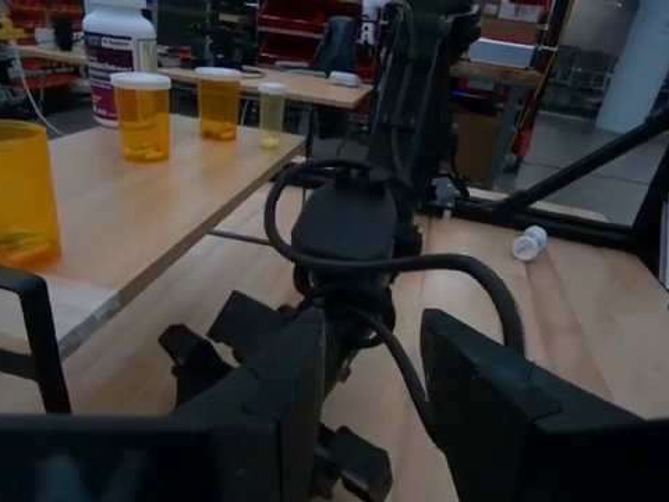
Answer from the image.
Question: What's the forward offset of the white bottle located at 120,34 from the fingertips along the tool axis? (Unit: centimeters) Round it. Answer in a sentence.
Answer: The forward offset of the white bottle located at 120,34 from the gripper's fingertips along the gripper's axis is 37 cm.

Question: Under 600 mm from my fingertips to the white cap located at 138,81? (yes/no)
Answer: Yes

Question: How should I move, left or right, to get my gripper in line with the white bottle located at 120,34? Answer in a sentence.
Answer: To bring the tool in line with the white bottle located at 120,34, nudge it left.

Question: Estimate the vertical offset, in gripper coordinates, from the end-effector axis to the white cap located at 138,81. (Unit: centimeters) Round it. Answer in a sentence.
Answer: The gripper's vertical error to the white cap located at 138,81, expressed in its own frame, is 6 cm up.

